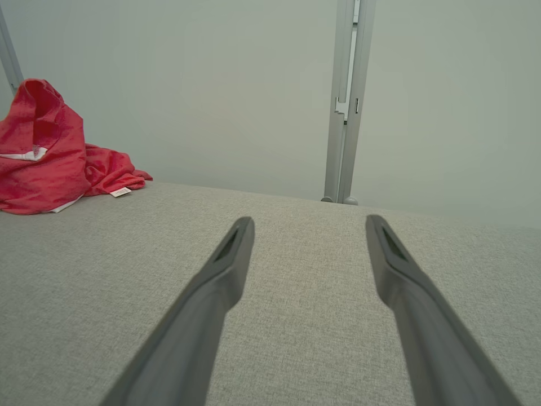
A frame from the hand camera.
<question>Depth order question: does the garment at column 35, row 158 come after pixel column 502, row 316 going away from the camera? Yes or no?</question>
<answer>Yes</answer>
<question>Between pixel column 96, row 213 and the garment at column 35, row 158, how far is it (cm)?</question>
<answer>Approximately 14 cm.</answer>
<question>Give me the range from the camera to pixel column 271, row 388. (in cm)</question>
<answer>20 cm from the camera.</answer>
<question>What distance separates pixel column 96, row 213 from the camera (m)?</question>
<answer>Approximately 0.43 m.</answer>
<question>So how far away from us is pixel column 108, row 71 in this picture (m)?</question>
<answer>0.82 m or so.</answer>
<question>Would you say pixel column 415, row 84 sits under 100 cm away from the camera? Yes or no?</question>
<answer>Yes</answer>
